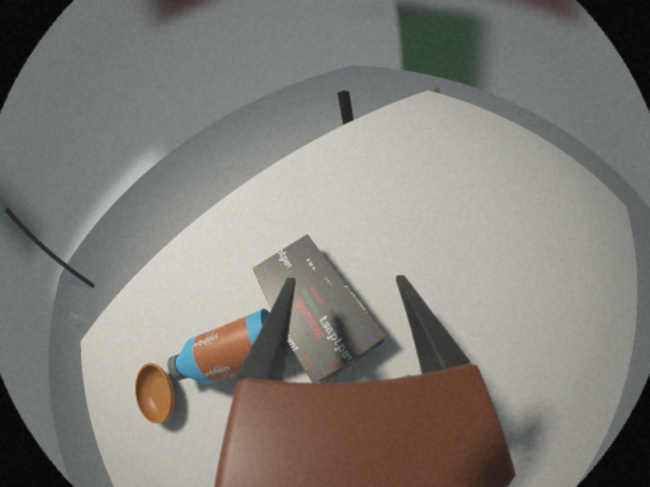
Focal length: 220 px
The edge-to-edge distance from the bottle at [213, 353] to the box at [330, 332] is 0.2 inches.
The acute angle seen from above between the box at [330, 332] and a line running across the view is 58 degrees.
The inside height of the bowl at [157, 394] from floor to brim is 0.7 inches.
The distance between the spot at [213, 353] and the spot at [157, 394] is 6.3 inches.
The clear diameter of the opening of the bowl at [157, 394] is 3.0 inches.
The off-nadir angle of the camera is 36 degrees.
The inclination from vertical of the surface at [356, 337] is 90 degrees.
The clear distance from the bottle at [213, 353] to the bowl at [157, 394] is 0.9 inches.
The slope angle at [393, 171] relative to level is 0 degrees.
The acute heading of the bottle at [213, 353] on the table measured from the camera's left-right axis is 23 degrees.
